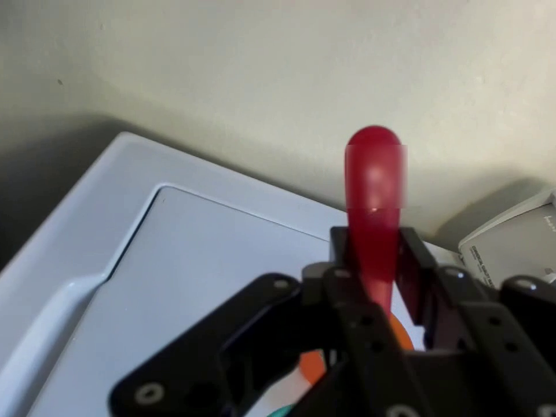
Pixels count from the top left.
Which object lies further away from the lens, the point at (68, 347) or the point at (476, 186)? The point at (476, 186)
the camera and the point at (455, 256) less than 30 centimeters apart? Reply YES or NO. NO
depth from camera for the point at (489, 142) About 66.9 centimeters
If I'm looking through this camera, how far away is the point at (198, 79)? About 62.1 centimeters
